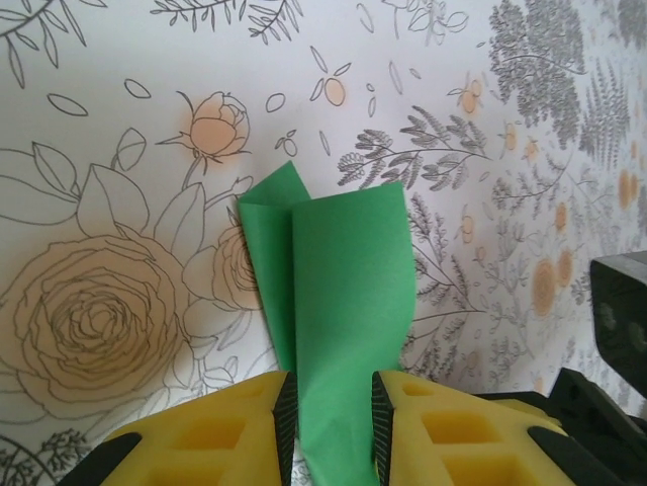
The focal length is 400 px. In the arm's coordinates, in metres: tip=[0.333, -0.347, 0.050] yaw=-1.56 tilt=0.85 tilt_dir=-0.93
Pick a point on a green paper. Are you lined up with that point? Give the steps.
Green paper: at (345, 243)
Going straight down, the gripper lands at: (260, 359)
Gap right in the picture: about 0.007 m
Gap up in the picture: about 0.035 m
Picture right, in the arm's axes = (cos(yaw), sin(yaw)) = (cos(-1.56), sin(-1.56)) = (0.011, -1.000)
Picture up, in the arm's axes = (-sin(yaw), cos(yaw)) = (1.000, 0.011)
Move = gap right * picture right + gap up * picture up = 0.007 * (0.011, -1.000) + 0.035 * (1.000, 0.011) = (0.035, -0.007) m
New position = tip + move = (0.333, -0.347) + (0.035, -0.007) = (0.368, -0.354) m
Length of the move = sqrt(0.035^2 + (-0.007)^2) = 0.036 m
Lined up (within 0.02 m)? 0.036 >= 0.02, so no
